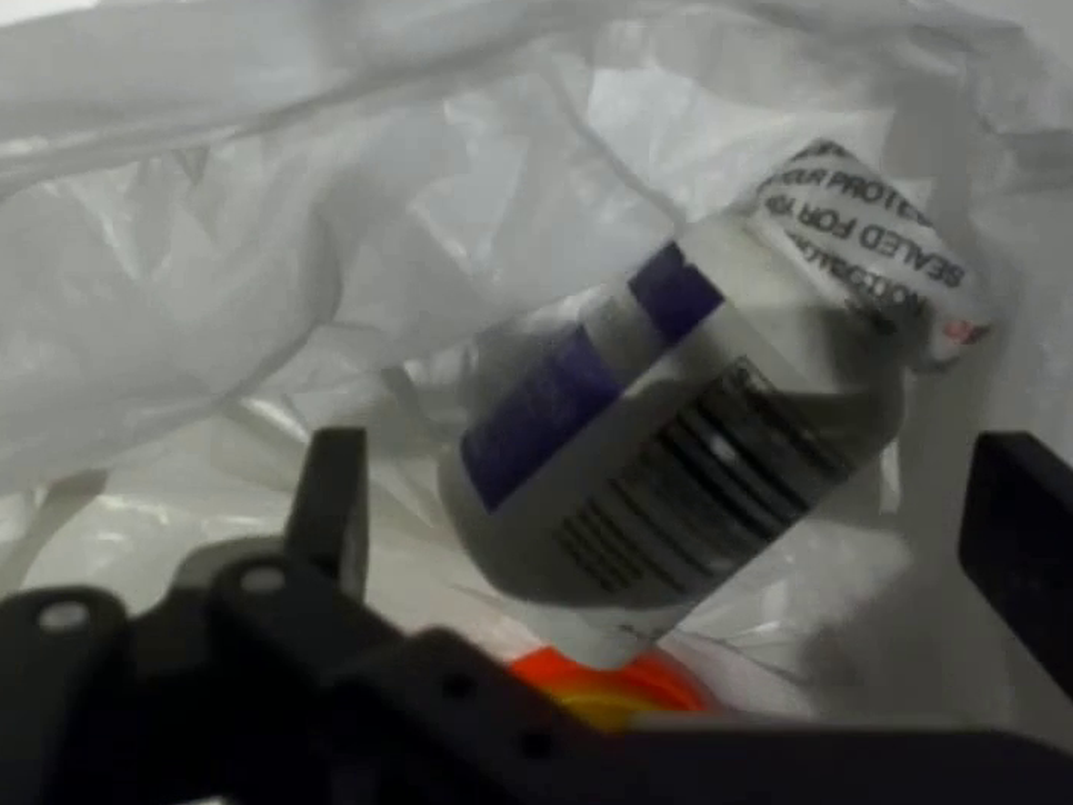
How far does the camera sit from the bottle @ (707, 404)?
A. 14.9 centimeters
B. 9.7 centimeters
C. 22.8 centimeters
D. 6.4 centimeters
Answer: A
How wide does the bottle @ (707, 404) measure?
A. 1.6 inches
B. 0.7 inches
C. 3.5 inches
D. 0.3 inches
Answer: A
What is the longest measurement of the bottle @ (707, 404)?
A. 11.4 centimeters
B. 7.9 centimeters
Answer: B
